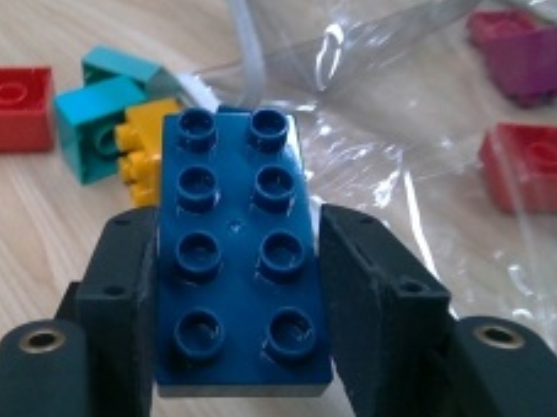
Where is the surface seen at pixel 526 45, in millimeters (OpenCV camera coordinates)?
(115, -77, 272)

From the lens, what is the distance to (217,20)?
0.306 m

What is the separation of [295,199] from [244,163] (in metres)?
0.019

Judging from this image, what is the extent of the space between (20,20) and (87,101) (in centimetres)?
12.7

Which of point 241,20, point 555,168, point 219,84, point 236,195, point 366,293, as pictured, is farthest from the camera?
point 219,84

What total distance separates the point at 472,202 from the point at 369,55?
0.349 ft

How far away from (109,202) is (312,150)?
9.2 cm

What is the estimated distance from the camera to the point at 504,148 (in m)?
0.237

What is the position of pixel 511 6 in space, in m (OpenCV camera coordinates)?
(0.139, -0.122, 0.347)

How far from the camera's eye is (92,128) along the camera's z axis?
7.61 inches

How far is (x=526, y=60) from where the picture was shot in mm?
273

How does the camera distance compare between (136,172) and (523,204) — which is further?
(523,204)

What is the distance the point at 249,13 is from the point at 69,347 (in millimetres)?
162

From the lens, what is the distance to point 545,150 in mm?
233

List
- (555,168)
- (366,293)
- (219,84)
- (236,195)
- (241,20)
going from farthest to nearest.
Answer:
1. (219,84)
2. (555,168)
3. (241,20)
4. (236,195)
5. (366,293)

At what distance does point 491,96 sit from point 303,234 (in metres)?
0.210

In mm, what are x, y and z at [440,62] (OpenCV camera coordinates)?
(85, -79, 304)

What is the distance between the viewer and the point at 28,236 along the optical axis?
0.603 feet

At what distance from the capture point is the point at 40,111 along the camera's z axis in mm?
196

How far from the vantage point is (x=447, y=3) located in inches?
13.69

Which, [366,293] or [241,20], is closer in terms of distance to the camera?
[366,293]

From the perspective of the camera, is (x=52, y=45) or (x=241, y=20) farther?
(x=52, y=45)

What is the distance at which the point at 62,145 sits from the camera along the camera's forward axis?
8.03 inches
